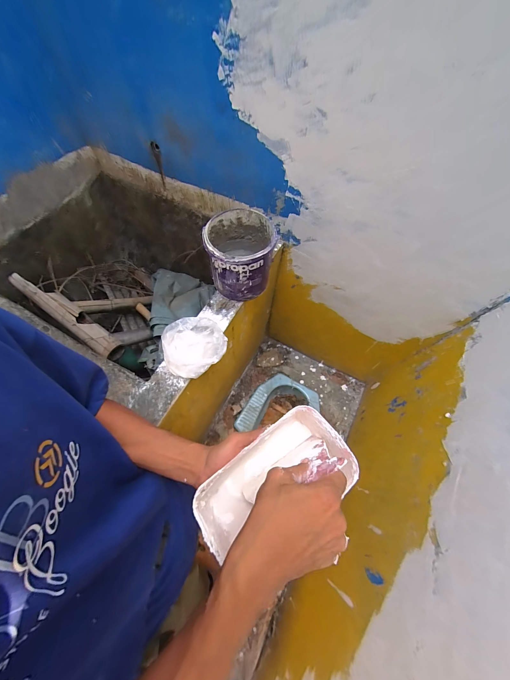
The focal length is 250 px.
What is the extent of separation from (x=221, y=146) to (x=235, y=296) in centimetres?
47.7

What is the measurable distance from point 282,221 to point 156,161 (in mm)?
512

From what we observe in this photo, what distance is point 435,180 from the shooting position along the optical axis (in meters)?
0.557

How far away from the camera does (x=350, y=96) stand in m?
0.488

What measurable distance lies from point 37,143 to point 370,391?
167.4 cm

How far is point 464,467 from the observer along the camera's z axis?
0.551 m

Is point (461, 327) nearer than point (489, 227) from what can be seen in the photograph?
No

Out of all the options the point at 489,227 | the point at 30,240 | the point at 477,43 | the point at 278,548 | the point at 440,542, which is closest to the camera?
the point at 278,548

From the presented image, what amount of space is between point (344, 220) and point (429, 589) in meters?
0.823

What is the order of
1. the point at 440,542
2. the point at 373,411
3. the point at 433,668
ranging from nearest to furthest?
the point at 433,668, the point at 440,542, the point at 373,411

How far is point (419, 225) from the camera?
0.643m

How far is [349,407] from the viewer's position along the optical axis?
1.372 metres

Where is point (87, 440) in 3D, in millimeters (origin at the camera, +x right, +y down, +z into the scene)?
(-197, 116, 297)

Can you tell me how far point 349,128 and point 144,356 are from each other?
3.339 ft

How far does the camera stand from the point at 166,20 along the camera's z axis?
19.39 inches

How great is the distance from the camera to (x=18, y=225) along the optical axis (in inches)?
33.85

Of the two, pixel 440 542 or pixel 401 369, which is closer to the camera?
pixel 440 542

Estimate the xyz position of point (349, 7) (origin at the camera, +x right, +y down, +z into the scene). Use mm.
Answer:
(154, -547, 402)

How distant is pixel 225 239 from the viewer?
29.73 inches

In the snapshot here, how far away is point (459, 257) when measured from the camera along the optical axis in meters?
0.656

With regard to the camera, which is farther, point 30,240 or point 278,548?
point 30,240

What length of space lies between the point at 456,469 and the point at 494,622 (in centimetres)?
24.5

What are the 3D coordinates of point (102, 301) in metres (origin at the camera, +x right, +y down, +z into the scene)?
(-0.625, -0.161, 1.018)
